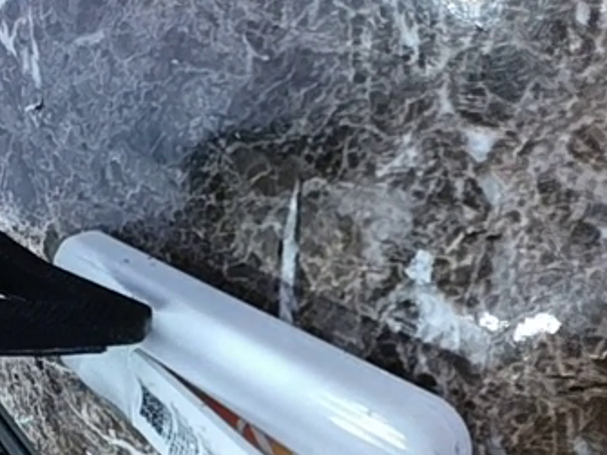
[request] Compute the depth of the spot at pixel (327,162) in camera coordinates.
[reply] About 0.116 m
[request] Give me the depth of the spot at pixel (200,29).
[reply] About 0.133 m
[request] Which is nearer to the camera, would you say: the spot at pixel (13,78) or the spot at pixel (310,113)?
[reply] The spot at pixel (310,113)
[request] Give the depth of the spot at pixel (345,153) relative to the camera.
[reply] About 0.113 m
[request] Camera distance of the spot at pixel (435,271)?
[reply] About 0.105 m
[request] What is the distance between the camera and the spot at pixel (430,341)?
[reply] About 0.108 m
